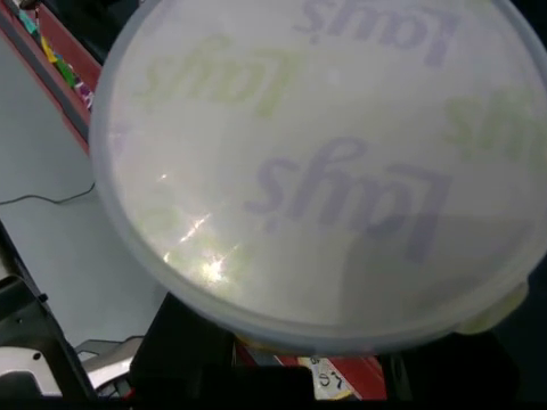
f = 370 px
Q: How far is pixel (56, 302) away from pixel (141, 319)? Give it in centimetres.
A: 30.9 centimetres
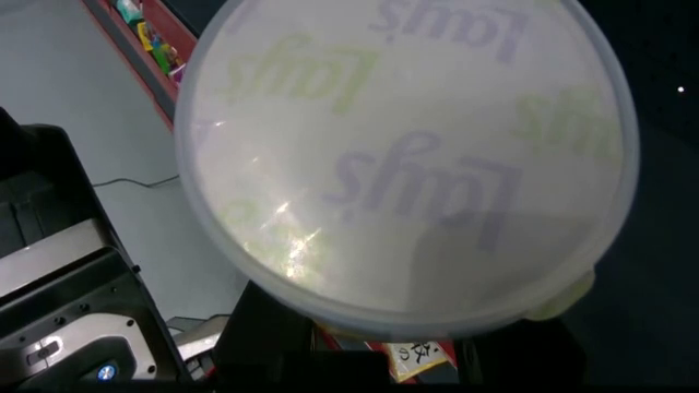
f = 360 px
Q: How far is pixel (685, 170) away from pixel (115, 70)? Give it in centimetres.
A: 194.6 centimetres
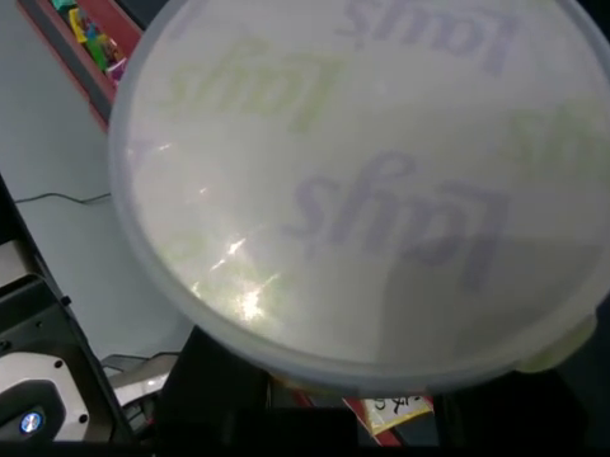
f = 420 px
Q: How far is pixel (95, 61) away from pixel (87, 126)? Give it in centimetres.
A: 56.8 centimetres
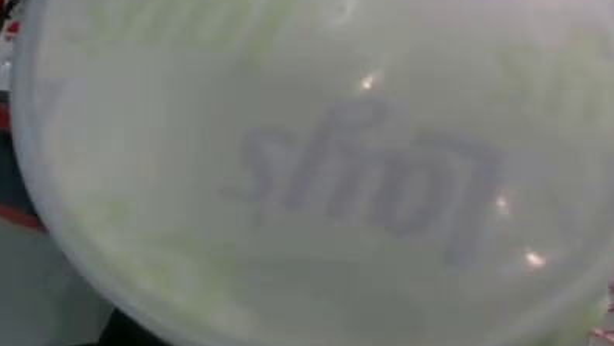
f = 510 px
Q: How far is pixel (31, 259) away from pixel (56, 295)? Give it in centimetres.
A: 10.4 centimetres
